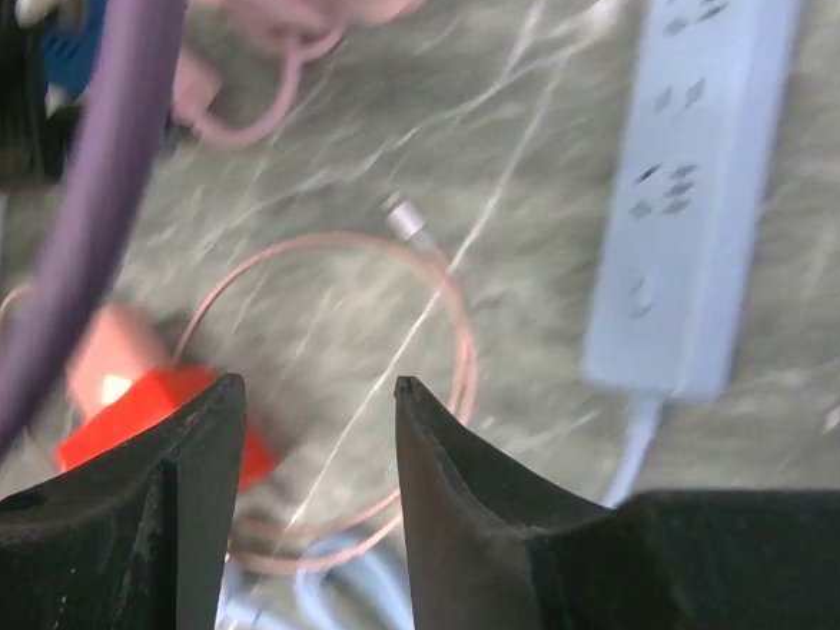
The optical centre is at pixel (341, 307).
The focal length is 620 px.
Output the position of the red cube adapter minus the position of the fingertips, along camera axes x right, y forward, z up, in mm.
-80, 102, -14
